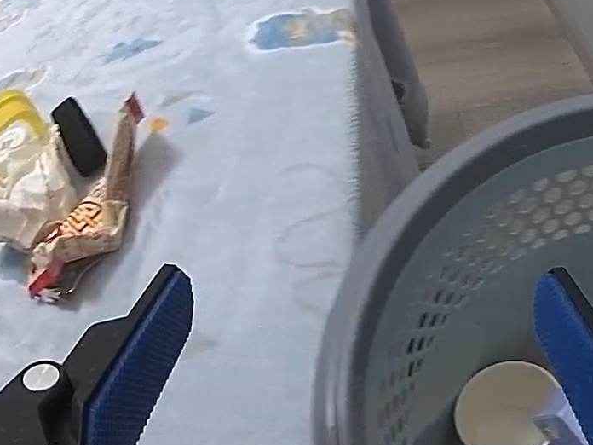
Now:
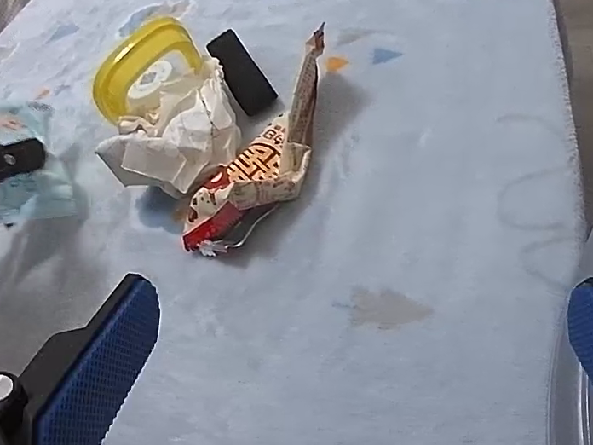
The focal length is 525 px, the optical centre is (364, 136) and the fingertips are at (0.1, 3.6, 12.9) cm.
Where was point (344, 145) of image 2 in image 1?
[157, 199]
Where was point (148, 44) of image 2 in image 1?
out of view
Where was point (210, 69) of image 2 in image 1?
[50, 136]
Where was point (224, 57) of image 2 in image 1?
[64, 123]
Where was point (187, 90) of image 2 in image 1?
[29, 156]
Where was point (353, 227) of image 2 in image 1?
[159, 271]
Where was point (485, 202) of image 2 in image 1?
[267, 244]
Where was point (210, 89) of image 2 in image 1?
[47, 155]
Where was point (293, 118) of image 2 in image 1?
[111, 179]
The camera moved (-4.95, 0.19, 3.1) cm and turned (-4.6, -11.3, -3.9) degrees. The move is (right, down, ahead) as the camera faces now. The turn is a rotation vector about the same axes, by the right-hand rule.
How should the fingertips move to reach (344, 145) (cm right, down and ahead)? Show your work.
Same point in image 1: (157, 199)
Lens distortion: too large to triangulate
Depth ~ 25.5 cm
Right of the camera = (x - centre x) * depth / focal length = (344 - 364) * 25.5 / 525 = -1.0 cm
Down from the camera = (y - centre y) * depth / focal length = (145 - 136) * 25.5 / 525 = 0.4 cm
Offset = (right, down, depth) - fingertips = (-1.0, 0.4, 25.5) - (0.1, 3.6, 12.9) = (-1.1, -3.2, 12.6) cm
Between the fingers? no
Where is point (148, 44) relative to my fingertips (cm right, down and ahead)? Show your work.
Same point in image 1: out of view, so can't triangulate
Depth ~ 26.7 cm
Right of the camera ~ -11.8 cm
Down from the camera ~ -5.0 cm
Offset = (right, down, depth) - fingertips = (-11.8, -5.0, 26.7) - (0.1, 3.6, 12.9) = (-11.9, -8.6, 13.8) cm
Between the fingers? no
